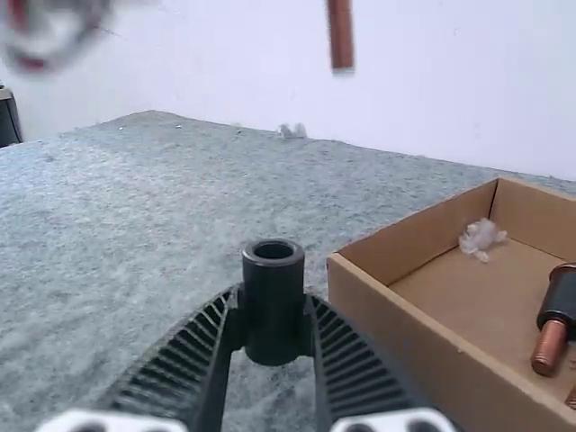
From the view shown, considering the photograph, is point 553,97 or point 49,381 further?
point 553,97

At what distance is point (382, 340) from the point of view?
0.561ft

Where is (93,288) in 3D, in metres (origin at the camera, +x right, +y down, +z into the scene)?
(-0.120, 0.042, 0.238)

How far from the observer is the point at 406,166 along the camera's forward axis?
424 millimetres

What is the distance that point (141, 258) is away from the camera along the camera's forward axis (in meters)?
0.265

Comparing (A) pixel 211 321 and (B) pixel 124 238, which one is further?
(B) pixel 124 238

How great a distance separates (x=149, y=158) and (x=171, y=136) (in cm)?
9.6

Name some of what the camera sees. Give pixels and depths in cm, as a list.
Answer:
- black sleeve (273, 270): 10.7 cm

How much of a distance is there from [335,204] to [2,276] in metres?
0.238

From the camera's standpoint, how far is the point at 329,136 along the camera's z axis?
516mm

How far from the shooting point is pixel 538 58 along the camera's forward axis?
35.7 cm

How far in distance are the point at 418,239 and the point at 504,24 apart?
9.77 inches

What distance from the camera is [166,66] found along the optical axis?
63.6 centimetres

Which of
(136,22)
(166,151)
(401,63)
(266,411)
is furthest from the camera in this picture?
(136,22)

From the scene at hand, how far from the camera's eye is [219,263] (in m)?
0.258

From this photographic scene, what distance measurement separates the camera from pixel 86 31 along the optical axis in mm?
715

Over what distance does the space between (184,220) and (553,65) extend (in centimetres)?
33.9

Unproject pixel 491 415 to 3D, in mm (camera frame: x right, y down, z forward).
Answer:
(63, 65, 132)
